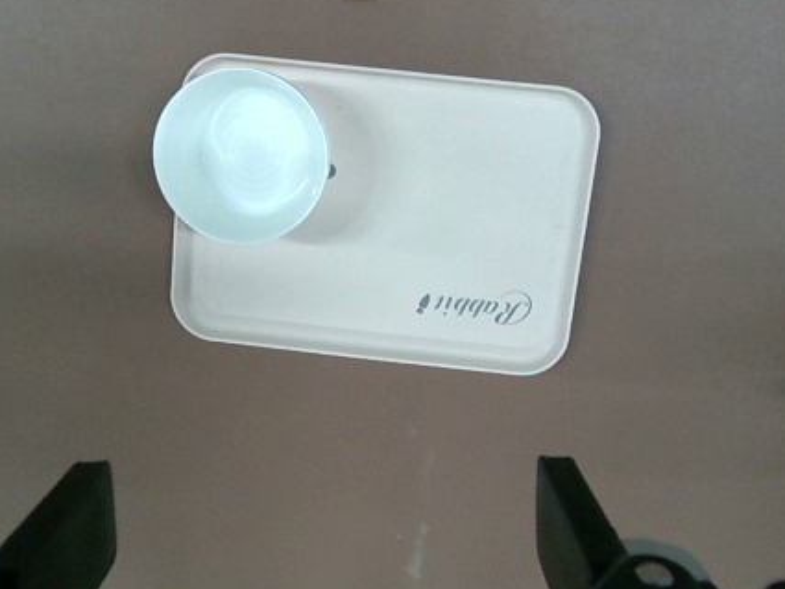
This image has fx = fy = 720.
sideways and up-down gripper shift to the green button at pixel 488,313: green button not found
